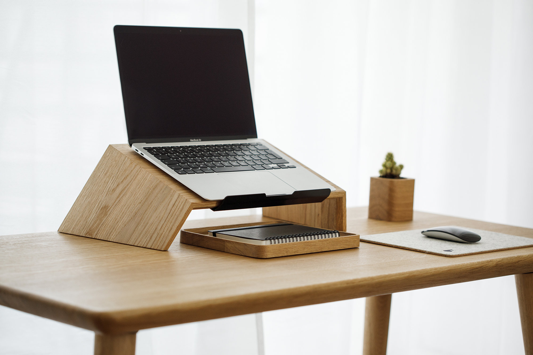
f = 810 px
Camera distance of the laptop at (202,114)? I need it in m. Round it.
about 1.4 meters

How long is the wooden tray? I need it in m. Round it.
about 0.3 meters

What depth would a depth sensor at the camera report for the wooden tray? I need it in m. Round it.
about 1.2 meters

